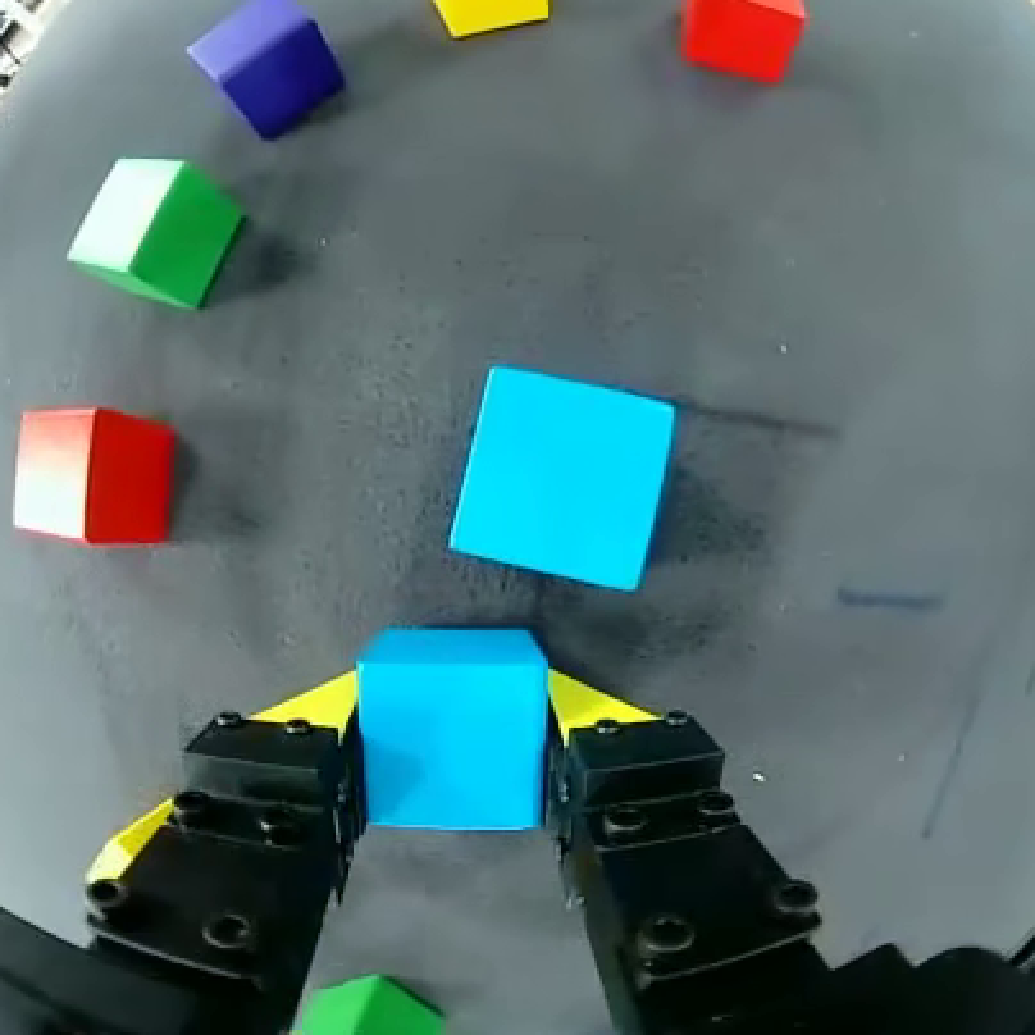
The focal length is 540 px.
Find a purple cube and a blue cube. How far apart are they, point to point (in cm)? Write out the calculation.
Purple cube: pixel (270, 60), depth ≈ 10.1 cm
Blue cube: pixel (567, 464), depth ≈ 8.1 cm
Offset in the image plane ≈ 12.4 cm
Depth offset = 10.1 - 8.1 = 2.0 cm
Total distance = √(offset in the image plane² + depth offset²) = √(12.4² + 2.0²) = 12.6 cm
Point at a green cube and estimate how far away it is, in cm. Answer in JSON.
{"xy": [157, 229], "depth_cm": 9.9}
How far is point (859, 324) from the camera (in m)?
0.103
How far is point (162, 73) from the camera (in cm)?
13.9
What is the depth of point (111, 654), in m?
0.123
